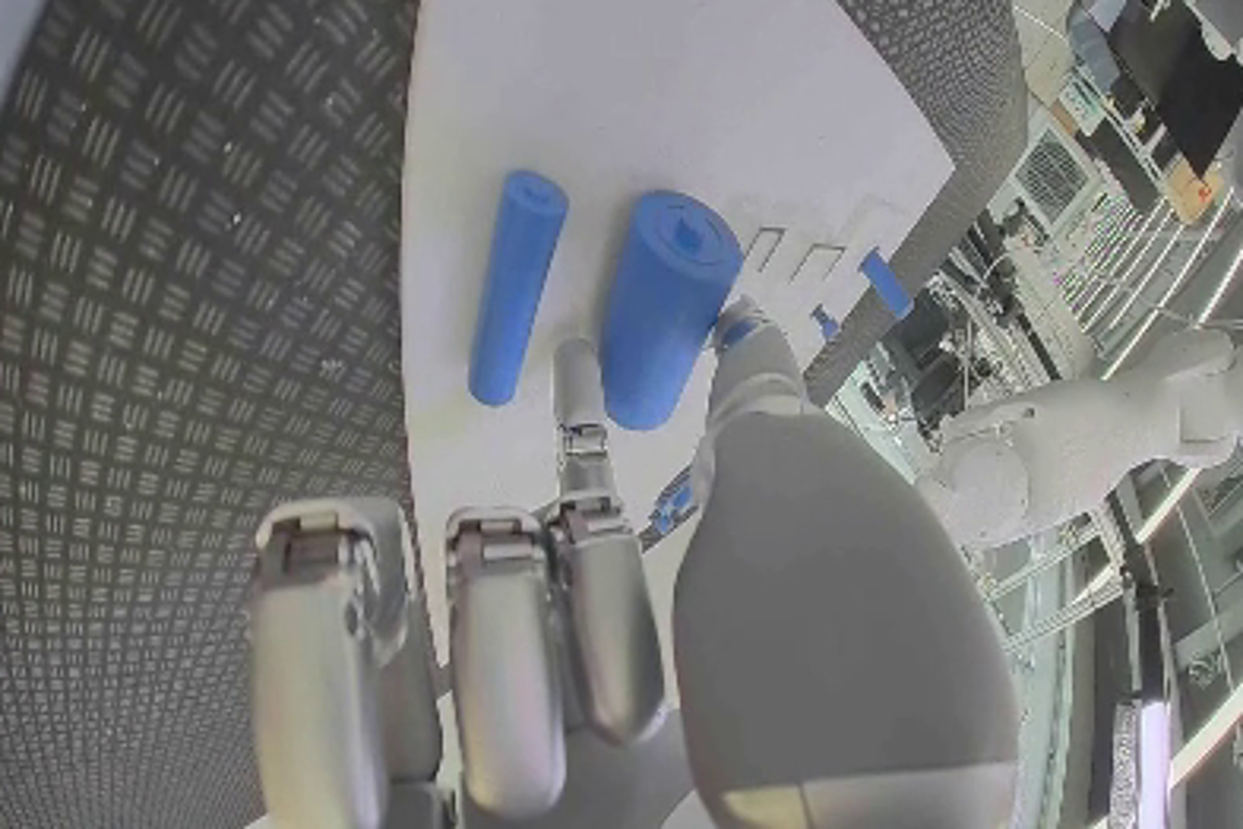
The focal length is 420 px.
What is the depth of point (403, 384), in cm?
10.5
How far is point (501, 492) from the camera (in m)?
0.181
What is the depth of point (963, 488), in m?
0.338
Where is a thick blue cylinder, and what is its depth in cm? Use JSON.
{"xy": [665, 302], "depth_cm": 11.2}
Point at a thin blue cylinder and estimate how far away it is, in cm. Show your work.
Location: (517, 283)
Edge pixels: (483, 403), (540, 176)
Apparent size = sqrt((540 - 483)**2 + (403 - 176)**2) = 234 px
Real size ~ 4.9 cm
Depth = focal length * real size / apparent size = 420 * 4.9 / 234 = 8.8 cm
